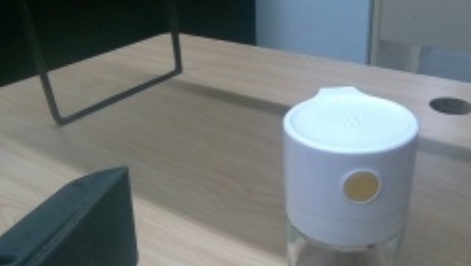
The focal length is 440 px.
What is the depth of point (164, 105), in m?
0.659
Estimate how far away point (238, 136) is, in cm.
57.2
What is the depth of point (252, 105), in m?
0.656
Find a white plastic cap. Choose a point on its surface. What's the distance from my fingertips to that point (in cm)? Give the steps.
Where the fingertips would meet: pixel (320, 182), depth ≈ 11.2 cm
White plastic cap: pixel (351, 226), depth ≈ 23.5 cm
Forward = object depth - fingertip depth = 23.5 - 11.2 = 12.3 cm
Right of the fingertips ≈ 2.6 cm
Down from the fingertips ≈ 3.1 cm
Total distance = √(forward² + right² + down²) = √(12.3² + 2.6² + 3.1²) = 12.9 cm
